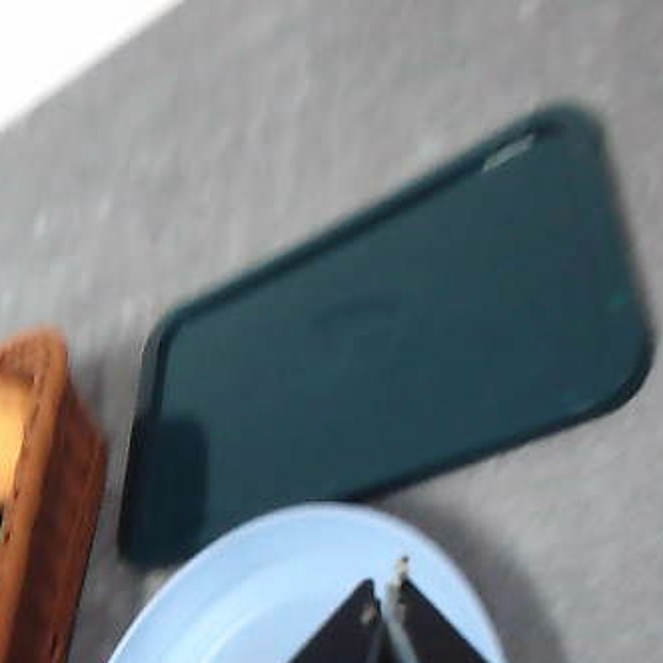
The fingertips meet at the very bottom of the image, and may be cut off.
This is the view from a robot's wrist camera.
Prompt: Please report the distance between the lens and the light blue plate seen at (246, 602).
Response: 36.9 centimetres

Prompt: How far do I need to slide sideways to line up with the light blue plate?
Response: left: 5.7 centimetres

